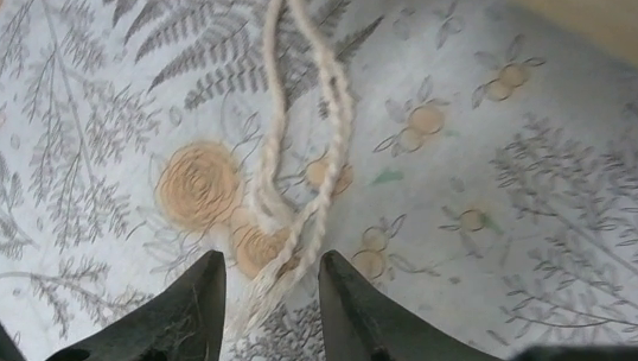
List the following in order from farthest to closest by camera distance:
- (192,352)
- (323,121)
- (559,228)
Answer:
(323,121), (559,228), (192,352)

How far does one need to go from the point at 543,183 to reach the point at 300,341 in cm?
10.8

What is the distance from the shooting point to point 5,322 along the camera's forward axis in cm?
22.5

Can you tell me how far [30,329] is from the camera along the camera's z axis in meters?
0.222

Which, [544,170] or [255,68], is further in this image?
[255,68]

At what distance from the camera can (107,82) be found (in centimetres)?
24.3

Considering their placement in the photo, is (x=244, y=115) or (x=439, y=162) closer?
(x=439, y=162)

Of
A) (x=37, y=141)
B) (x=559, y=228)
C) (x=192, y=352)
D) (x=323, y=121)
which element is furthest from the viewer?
(x=37, y=141)

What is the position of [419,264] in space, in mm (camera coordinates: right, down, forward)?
(37, 32, 196)

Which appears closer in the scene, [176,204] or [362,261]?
[362,261]

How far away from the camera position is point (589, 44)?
20.3 centimetres

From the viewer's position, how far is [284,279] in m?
0.205

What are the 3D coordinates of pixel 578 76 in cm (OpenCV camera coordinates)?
(9.6, -3.8, 20.1)

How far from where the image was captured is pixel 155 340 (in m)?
0.080

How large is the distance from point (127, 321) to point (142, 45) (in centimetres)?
18.6

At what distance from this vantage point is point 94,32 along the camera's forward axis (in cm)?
25.2

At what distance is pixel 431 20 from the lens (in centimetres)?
21.7

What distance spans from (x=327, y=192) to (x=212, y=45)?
9.0 cm

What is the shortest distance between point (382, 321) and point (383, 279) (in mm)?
108

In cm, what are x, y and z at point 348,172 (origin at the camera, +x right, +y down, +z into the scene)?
(1.1, -0.3, 21.0)

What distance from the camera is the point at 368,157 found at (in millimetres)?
209

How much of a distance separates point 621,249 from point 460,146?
2.56 inches
